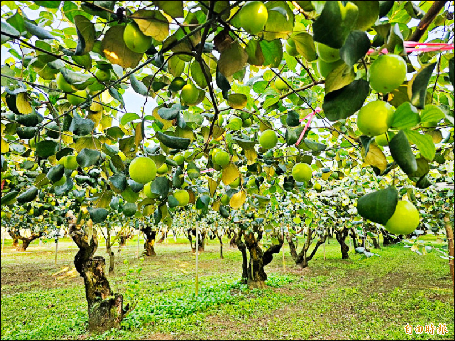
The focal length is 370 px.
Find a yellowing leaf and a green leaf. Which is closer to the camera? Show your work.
Yellowing leaf: at (119, 49), depth ~ 69.4 cm
Green leaf: at (420, 86), depth ~ 58.1 cm
Comparison: 58.1 < 69.4
Answer: green leaf
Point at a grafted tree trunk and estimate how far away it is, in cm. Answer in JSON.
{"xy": [96, 283], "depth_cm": 262.0}
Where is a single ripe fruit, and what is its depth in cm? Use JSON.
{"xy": [387, 73], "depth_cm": 60.0}
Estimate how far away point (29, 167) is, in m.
1.20
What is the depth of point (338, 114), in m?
0.63
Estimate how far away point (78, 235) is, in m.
2.57
